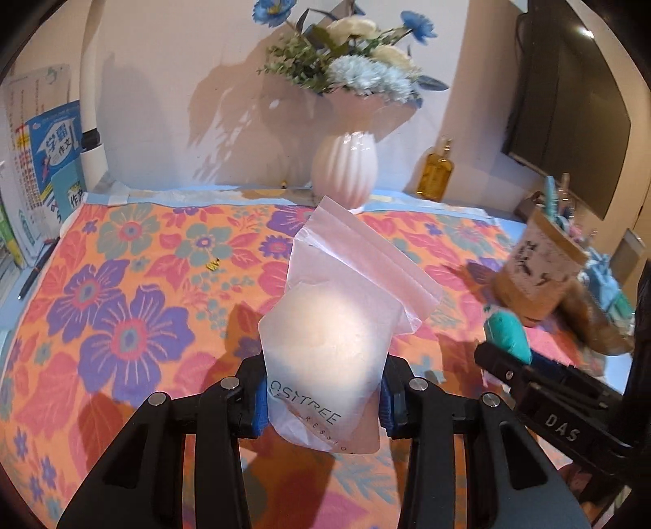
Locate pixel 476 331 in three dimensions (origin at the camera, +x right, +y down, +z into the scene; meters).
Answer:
(0.154, 0.060, 0.213)

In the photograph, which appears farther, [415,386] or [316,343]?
[316,343]

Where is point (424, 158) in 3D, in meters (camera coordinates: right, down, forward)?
(0.199, -0.224, 0.429)

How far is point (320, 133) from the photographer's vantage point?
36.9cm

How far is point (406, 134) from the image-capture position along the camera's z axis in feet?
1.279

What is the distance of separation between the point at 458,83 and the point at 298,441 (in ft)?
1.812

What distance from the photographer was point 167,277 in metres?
0.208

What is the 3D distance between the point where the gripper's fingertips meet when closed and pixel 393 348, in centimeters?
8.8

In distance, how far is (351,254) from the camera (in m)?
0.133

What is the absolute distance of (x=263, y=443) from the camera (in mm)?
123

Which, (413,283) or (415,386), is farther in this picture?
(413,283)

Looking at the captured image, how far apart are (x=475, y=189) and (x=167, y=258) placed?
621mm

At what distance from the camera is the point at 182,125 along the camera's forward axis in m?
0.305

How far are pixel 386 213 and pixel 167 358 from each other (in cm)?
33.1

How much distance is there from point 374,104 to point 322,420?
12.16 inches

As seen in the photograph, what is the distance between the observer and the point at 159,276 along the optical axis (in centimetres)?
20.7

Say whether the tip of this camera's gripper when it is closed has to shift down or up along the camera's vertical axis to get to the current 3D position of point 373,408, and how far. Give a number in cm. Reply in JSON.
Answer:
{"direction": "down", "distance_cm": 2.0}

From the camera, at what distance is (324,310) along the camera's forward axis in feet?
0.343

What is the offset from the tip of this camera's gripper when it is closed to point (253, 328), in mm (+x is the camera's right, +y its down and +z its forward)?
(-54, 9, 57)

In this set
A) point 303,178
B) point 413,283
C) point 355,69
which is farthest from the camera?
point 303,178

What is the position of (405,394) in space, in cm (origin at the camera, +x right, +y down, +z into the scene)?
(2.8, 4.1, 7.3)

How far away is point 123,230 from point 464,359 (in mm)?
407

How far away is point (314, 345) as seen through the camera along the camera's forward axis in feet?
0.309

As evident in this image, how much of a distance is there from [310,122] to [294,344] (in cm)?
37.4

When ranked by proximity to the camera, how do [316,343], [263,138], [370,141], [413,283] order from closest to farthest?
[316,343] < [413,283] < [370,141] < [263,138]

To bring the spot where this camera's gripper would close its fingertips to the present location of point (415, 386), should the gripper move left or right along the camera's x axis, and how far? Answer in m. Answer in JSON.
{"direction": "right", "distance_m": 0.031}

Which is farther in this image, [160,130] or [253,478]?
[160,130]
